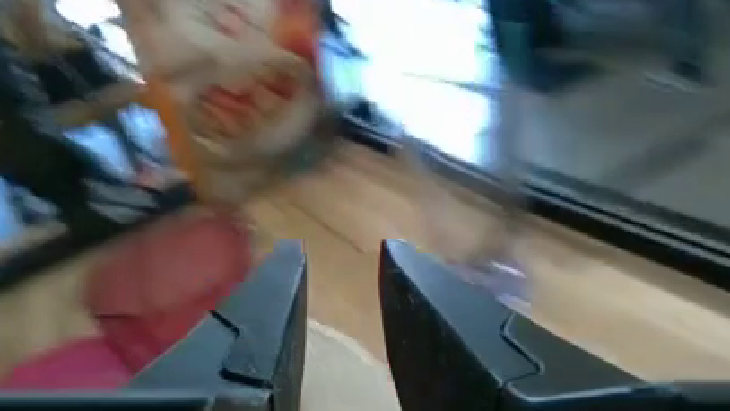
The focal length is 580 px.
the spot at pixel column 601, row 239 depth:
485 mm
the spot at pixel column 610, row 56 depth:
3564 mm
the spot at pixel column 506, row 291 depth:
443 mm
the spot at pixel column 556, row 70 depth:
3547 mm
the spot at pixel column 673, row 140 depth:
2484 mm
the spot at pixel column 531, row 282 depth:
459 mm
